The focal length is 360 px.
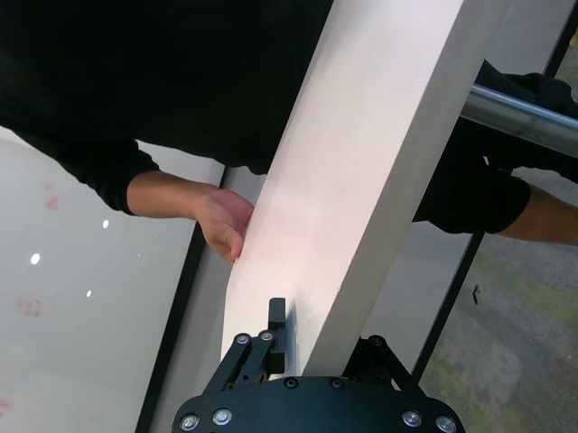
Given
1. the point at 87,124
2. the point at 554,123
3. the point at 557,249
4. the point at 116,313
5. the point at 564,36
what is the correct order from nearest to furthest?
the point at 554,123, the point at 87,124, the point at 557,249, the point at 564,36, the point at 116,313

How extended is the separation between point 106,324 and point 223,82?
118.9cm

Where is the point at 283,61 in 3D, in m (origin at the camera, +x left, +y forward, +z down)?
(0.002, 0.510, -0.229)

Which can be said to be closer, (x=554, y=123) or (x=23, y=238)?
(x=554, y=123)

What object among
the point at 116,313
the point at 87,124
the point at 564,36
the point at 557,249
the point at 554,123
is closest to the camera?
the point at 554,123

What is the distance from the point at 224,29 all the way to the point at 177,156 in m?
0.843

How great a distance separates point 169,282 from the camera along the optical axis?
1.328 metres

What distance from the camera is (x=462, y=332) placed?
1.133 m

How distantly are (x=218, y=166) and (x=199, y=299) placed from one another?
20.16 inches

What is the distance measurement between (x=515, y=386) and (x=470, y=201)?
0.555 meters

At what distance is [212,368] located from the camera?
4.651 feet

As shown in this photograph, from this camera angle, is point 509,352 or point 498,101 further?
point 509,352

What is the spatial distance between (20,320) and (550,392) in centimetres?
168.1

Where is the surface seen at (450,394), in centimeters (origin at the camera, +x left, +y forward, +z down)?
(-52.4, 111.2, 55.3)

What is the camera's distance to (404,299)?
1.386 metres

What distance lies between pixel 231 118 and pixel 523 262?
90.5cm

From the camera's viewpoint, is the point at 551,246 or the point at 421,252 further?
the point at 421,252

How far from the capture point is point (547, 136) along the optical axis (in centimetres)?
30.7

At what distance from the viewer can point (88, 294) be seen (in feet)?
4.318

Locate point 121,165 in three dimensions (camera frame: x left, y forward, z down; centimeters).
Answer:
(27.7, 59.8, -9.3)

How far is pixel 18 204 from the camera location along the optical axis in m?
1.226

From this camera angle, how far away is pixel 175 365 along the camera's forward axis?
140.4 centimetres

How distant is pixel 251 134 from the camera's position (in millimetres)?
582
